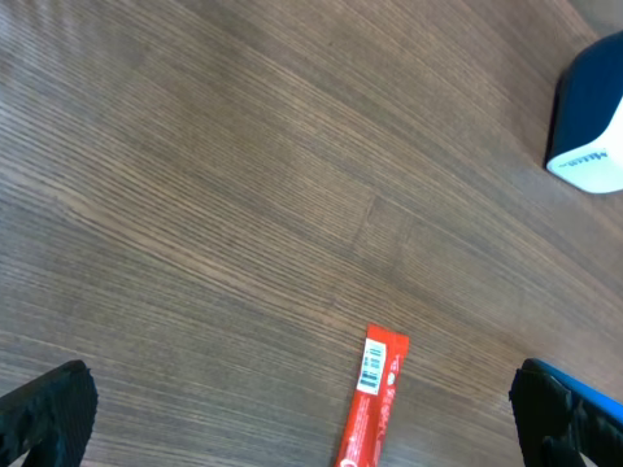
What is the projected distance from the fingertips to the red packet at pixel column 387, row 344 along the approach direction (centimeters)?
15.2 cm.

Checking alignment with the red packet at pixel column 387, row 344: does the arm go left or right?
Right.

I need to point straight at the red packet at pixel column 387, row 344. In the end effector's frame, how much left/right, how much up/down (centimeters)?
5.5 cm to the right, then 11.9 cm down.

